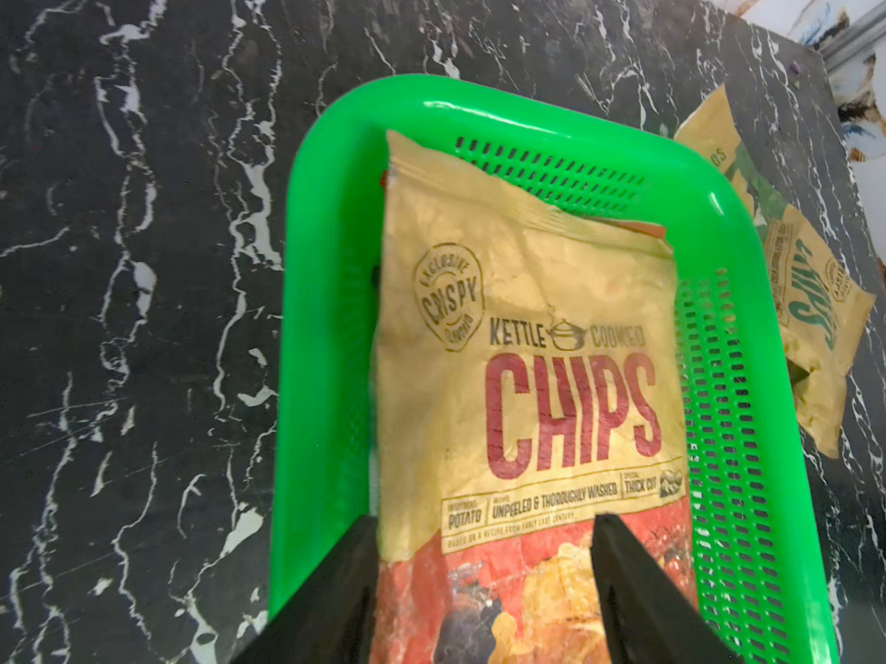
The gap from the gripper tips to the basket at [597, 167] is around 8 in.
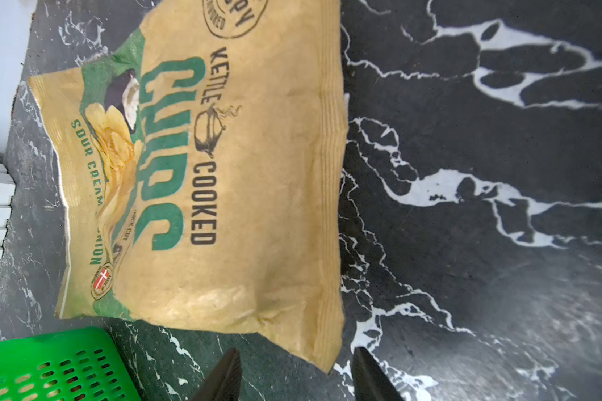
The gap from the gripper tips to the bag at [197, 127] is around 5 in.
